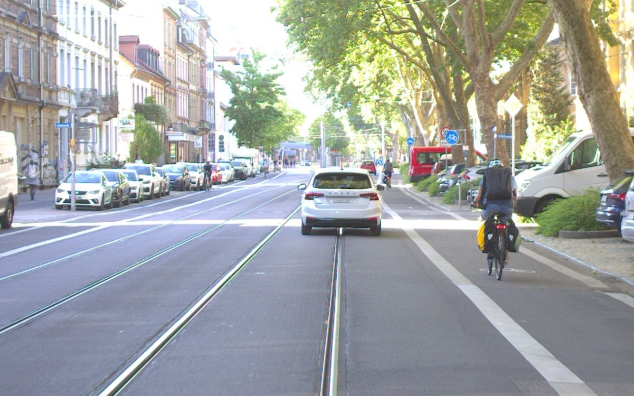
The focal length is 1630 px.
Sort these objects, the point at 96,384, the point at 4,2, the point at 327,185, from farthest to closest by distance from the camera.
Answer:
the point at 4,2, the point at 327,185, the point at 96,384

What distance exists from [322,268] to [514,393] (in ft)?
41.4

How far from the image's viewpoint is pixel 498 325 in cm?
1540

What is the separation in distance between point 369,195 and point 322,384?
73.6ft

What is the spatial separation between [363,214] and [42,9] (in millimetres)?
48750

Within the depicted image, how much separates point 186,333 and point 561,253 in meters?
15.2

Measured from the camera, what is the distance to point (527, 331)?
15066mm

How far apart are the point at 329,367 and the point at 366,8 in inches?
2349

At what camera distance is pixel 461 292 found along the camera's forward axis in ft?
63.4

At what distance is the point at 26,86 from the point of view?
7385 centimetres

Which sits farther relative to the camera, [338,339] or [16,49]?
[16,49]

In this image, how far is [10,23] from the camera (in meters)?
71.9

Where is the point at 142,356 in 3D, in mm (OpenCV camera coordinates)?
(-1379, 1246, 12953)

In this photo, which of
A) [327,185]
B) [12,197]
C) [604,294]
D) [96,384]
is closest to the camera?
[96,384]

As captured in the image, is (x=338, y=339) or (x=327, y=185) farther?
(x=327, y=185)

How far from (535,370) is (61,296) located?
8510 mm

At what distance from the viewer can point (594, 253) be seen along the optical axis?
1088 inches

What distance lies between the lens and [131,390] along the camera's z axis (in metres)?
11.1

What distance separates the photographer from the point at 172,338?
1424cm

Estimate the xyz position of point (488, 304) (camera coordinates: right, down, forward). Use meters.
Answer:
(1.87, 1.16, 17.70)

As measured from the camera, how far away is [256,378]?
1156cm

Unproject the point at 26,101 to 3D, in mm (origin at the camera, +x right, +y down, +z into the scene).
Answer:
(-13310, -4392, 74963)

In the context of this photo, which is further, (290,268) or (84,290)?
(290,268)
